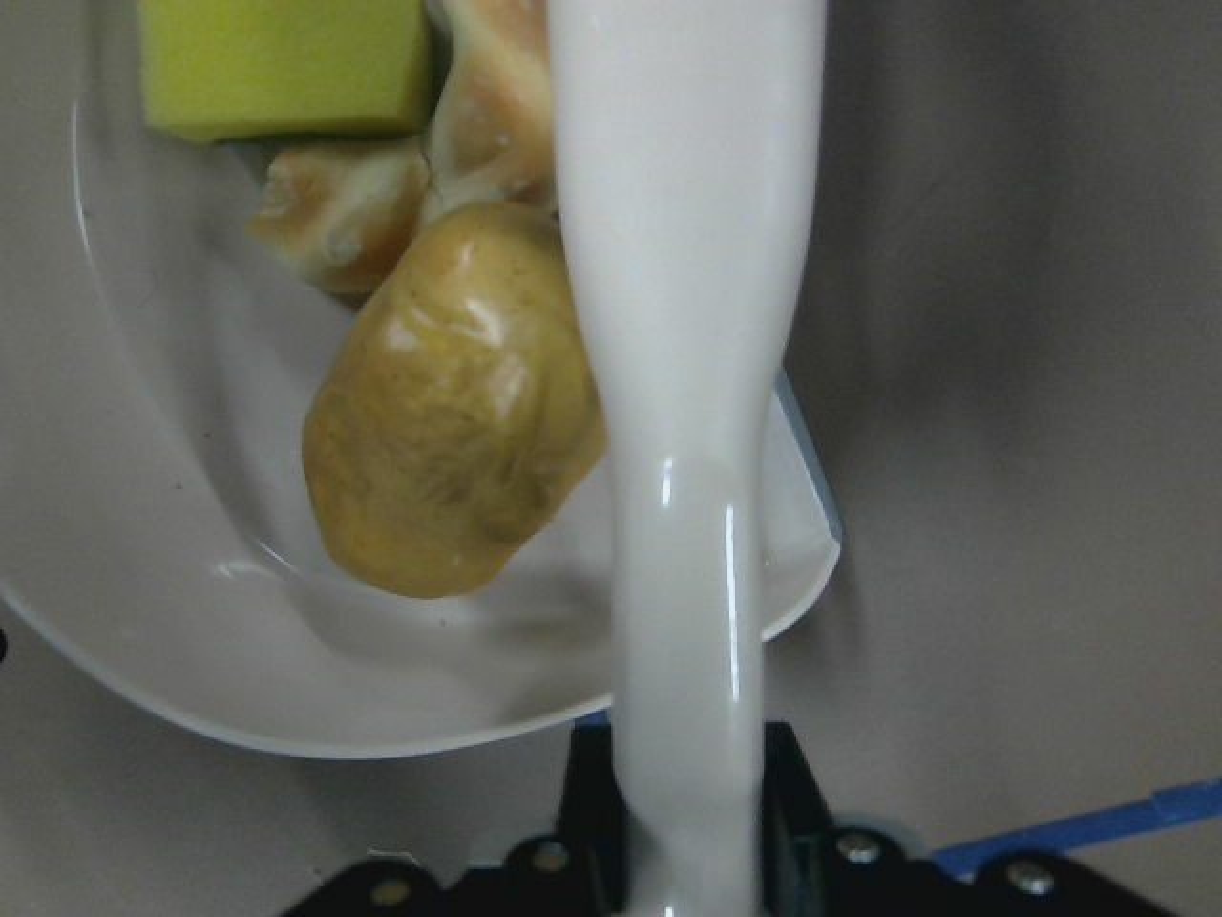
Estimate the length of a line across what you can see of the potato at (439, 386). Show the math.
Actual size ≈ 4.9 cm
Opposite edges: (356, 322), (570, 488)
Size in pixels = √((570 − 356)² + (488 − 322)²) = 271 px
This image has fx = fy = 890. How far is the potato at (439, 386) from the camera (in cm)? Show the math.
Depth = focal length × actual size ÷ size in pixels = 890 × 4.9 ÷ 271 = 16.1 cm
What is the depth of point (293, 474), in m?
0.22
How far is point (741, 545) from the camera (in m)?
0.13
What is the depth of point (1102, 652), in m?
0.23
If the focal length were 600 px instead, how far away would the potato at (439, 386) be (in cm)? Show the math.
Depth = focal length × actual size ÷ size in pixels = 600 × 4.9 ÷ 271 = 10.8 cm
